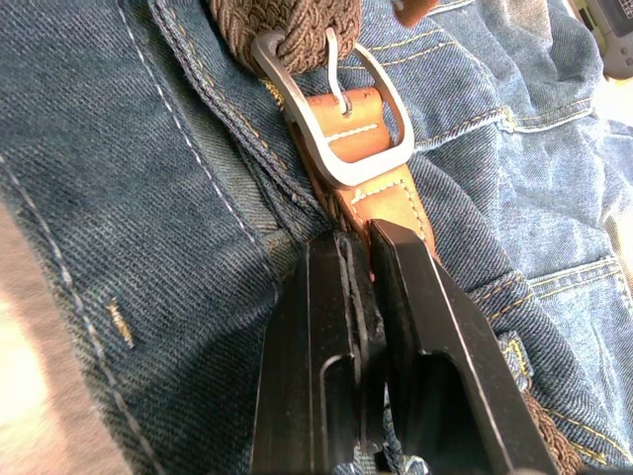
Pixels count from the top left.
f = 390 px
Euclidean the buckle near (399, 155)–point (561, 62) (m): 0.208
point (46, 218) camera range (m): 0.068
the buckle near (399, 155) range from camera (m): 0.111
